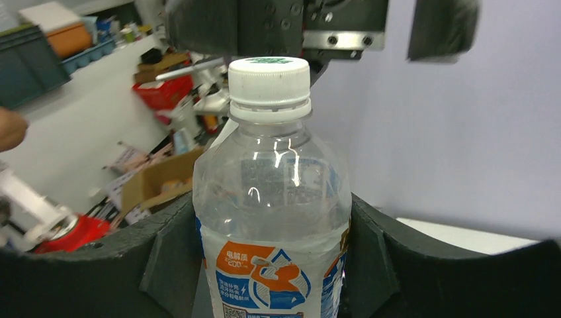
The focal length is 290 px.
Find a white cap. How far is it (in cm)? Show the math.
Location: (267, 79)
Edge pixels: (229, 92), (309, 88)
Size in the image = √((309 − 229)² + (92 − 88)²) = 80 px
Physical size ≈ 2.7 cm
Depth = focal length × physical size ÷ size in the image = 290 × 2.7 ÷ 80 = 9.8 cm
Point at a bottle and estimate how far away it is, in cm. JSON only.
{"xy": [271, 191], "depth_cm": 9.5}
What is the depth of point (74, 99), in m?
1.967
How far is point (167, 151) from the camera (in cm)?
263.7
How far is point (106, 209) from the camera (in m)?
2.154
